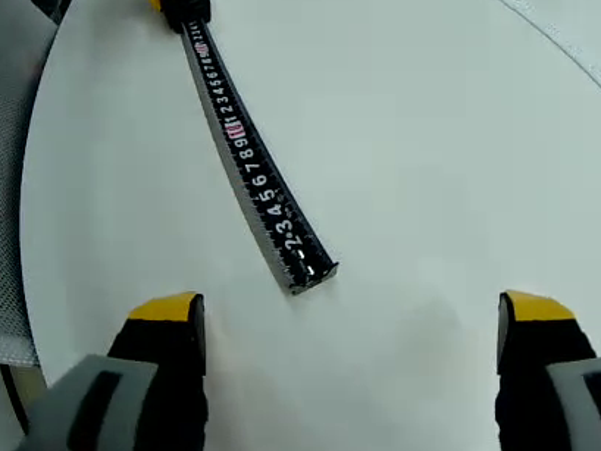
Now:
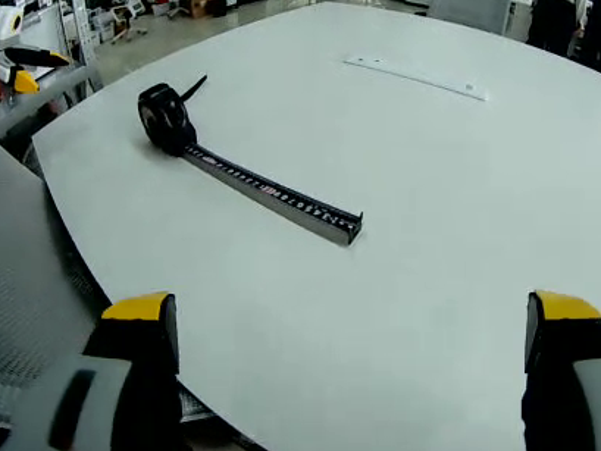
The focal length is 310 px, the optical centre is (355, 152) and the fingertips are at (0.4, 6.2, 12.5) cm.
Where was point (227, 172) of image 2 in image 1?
[206, 79]
